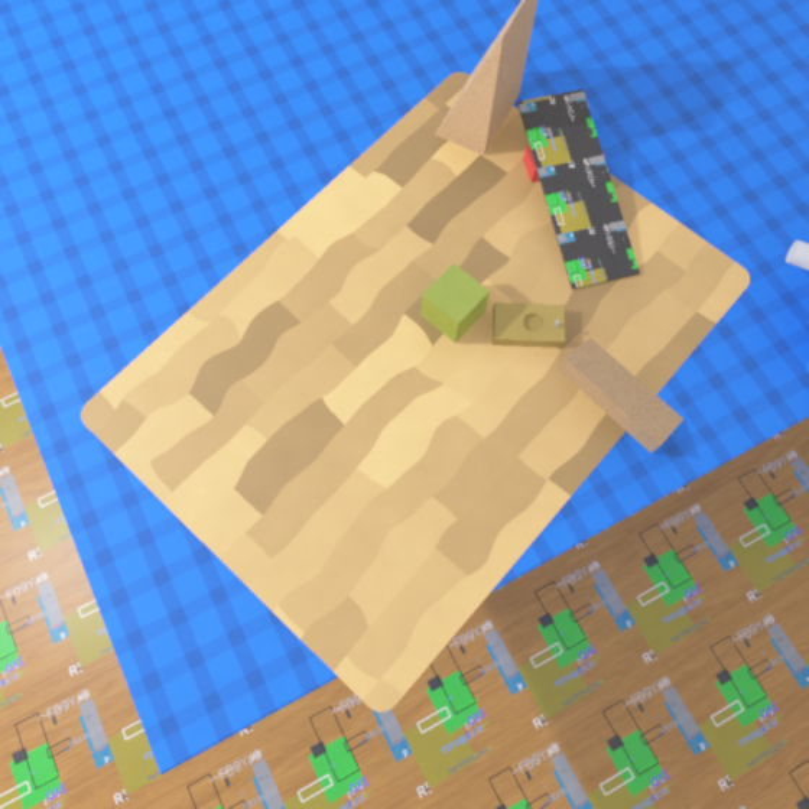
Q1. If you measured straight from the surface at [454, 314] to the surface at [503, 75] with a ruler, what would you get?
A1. 261mm.

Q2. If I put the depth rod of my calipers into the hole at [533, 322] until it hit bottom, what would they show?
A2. 5mm.

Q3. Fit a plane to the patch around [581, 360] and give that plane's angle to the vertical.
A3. 60°.

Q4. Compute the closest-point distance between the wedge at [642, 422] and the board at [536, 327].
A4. 13mm.

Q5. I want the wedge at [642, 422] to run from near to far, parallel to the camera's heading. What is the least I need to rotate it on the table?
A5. 44°.

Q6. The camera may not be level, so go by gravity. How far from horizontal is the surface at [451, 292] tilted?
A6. 0°.

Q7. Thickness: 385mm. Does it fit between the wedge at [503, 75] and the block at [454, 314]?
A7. No.

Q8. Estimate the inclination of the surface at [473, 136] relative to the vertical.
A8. 0°.

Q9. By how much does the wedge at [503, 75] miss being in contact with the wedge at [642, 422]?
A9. 256mm.

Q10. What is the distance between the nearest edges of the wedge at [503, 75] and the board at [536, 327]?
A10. 200mm.

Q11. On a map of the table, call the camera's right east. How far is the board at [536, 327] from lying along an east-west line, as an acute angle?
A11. 2°.

